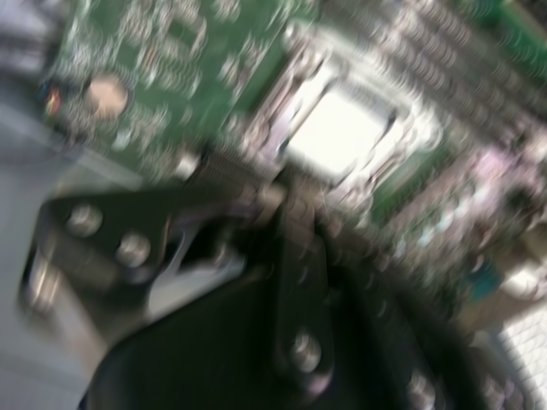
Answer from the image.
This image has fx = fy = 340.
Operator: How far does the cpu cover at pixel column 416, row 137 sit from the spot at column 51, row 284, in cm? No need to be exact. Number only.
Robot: 17
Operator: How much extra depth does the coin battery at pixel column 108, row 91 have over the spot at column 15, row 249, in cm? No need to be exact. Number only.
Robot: 4
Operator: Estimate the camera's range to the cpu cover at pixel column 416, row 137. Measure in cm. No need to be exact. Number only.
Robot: 18
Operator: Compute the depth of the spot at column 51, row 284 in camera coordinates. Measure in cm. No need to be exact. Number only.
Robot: 7
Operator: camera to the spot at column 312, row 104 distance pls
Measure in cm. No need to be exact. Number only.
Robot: 17
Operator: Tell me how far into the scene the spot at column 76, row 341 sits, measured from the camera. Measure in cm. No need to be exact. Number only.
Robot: 7
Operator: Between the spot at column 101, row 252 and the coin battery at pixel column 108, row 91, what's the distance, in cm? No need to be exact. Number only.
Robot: 14
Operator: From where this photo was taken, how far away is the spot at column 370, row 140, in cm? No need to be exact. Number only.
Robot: 18
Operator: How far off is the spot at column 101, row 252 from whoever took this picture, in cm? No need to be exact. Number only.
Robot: 7
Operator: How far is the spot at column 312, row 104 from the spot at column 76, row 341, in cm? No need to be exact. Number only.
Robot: 15
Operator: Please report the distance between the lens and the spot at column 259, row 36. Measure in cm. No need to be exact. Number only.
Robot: 16
